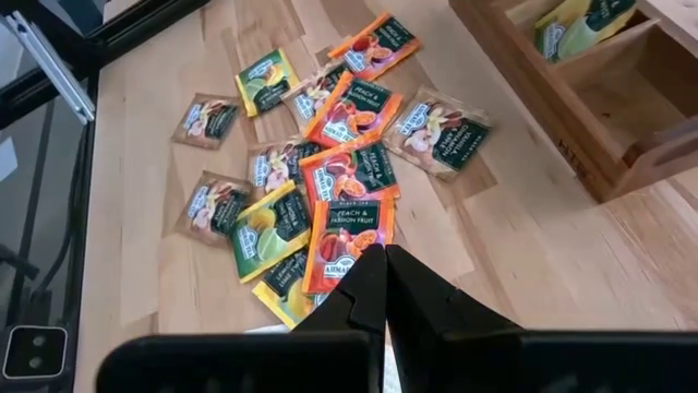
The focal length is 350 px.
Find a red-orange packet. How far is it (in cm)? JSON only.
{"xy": [384, 44], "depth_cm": 35.1}
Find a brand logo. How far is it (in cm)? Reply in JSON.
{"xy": [416, 121], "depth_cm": 30.1}
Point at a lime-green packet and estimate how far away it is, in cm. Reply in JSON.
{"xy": [267, 80], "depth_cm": 38.7}
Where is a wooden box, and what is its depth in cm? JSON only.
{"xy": [609, 99], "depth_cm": 24.4}
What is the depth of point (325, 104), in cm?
34.1
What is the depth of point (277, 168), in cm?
33.0
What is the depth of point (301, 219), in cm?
29.5
